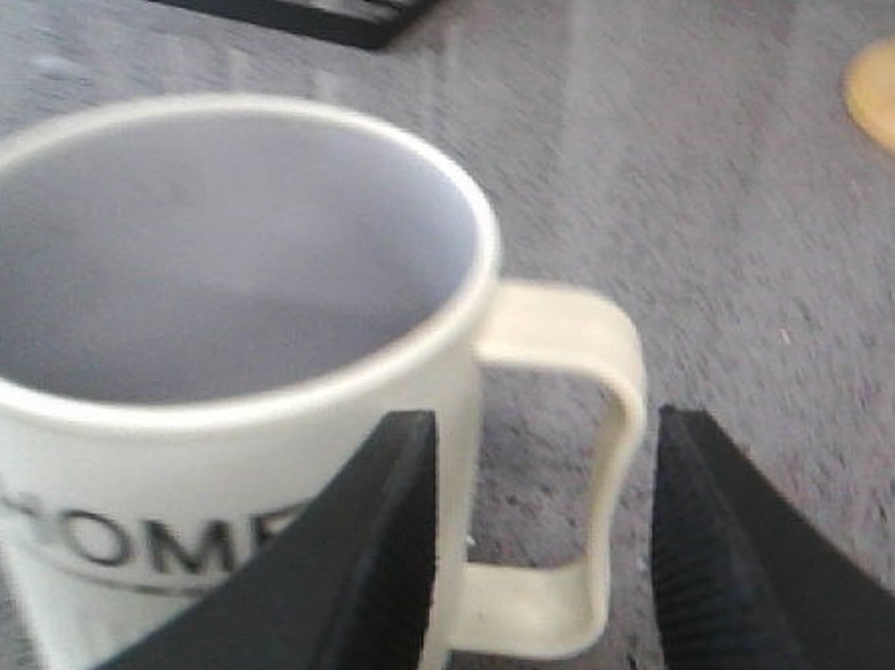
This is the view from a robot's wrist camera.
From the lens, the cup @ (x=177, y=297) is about 7 in away.
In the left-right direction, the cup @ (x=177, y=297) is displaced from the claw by 3 in to the left.
